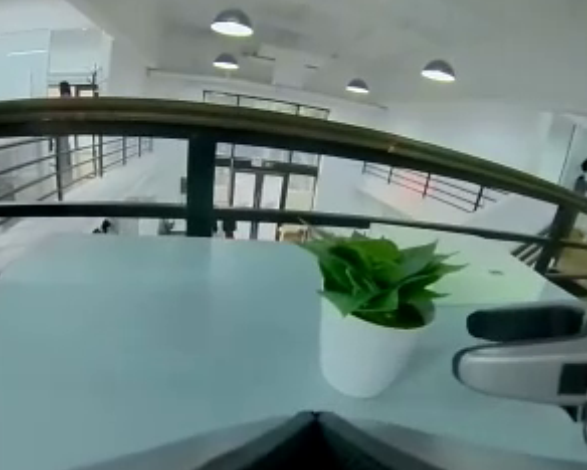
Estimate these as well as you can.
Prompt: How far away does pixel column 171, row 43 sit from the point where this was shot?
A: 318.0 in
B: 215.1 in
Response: B

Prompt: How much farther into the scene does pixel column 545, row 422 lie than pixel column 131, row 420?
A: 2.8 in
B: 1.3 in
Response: B

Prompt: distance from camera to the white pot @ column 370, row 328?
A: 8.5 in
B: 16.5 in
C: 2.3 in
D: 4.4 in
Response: A

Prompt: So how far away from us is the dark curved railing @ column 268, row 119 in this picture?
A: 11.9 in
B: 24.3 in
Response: B

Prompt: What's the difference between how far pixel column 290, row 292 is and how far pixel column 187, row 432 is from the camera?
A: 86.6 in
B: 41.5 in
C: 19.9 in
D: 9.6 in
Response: D

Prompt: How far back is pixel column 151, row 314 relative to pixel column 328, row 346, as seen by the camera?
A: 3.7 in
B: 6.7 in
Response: A

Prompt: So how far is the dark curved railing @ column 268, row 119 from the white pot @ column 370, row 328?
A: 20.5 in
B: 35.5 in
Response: A

